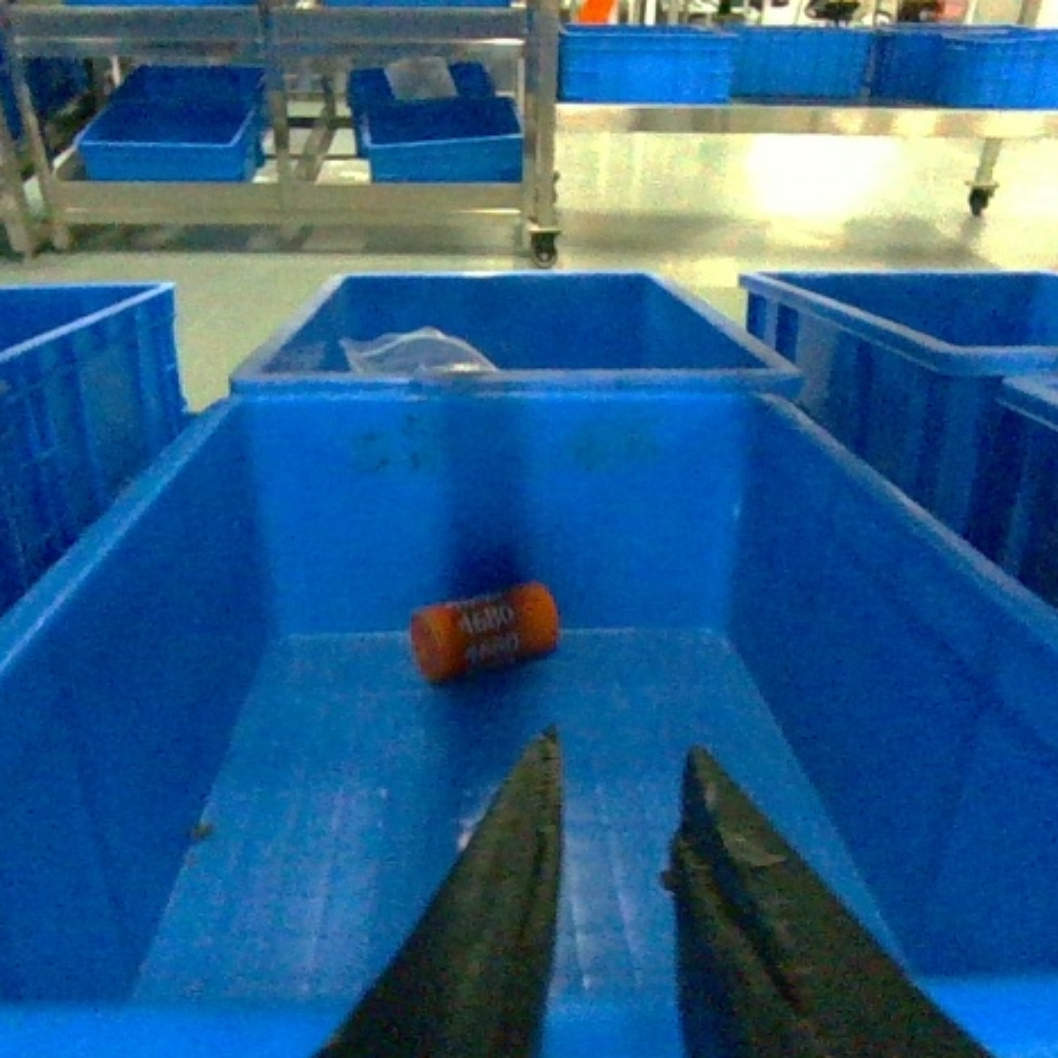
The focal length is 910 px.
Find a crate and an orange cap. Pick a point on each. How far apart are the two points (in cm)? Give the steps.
Crate: at (903, 356), depth ≈ 62.3 cm
Orange cap: at (507, 627), depth ≈ 52.2 cm
Offset in the image plane ≈ 32.8 cm
Depth offset = 62.3 - 52.2 = 10.1 cm
Straight-line distance = √(offset in the image plane² + depth offset²) = √(32.8² + 10.1²) = 34.3 cm
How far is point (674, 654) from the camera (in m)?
0.551
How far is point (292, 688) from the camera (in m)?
0.519
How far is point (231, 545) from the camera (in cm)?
48.3
